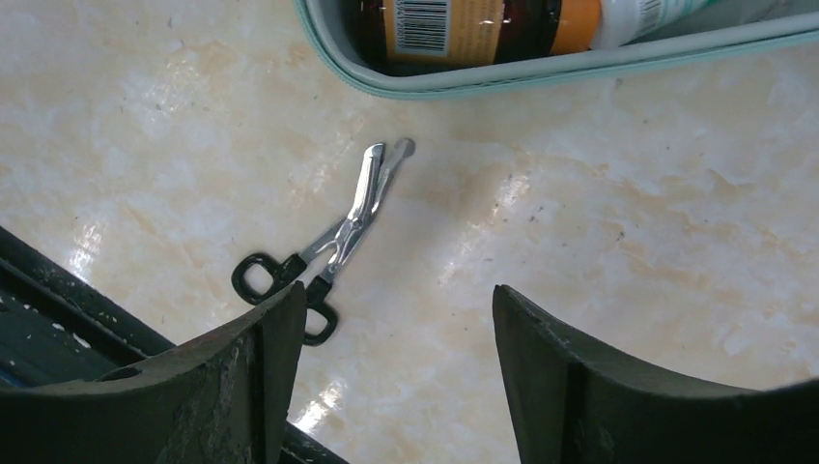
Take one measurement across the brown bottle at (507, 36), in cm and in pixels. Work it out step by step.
Physical size ≈ 9.8 cm
Edges: (360, 36), (592, 36)
Apparent size = 592 - 360 = 232 px
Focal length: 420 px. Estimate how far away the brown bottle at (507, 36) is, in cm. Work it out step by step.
Distance = focal length * physical size / apparent size = 420 * 9.8 / 232 = 17.7 cm
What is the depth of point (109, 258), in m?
0.271
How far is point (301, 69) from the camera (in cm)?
22.6
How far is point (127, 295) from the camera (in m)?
0.279
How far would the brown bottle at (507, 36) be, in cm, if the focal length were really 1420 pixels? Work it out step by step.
Distance = focal length * physical size / apparent size = 1420 * 9.8 / 232 = 60.0 cm
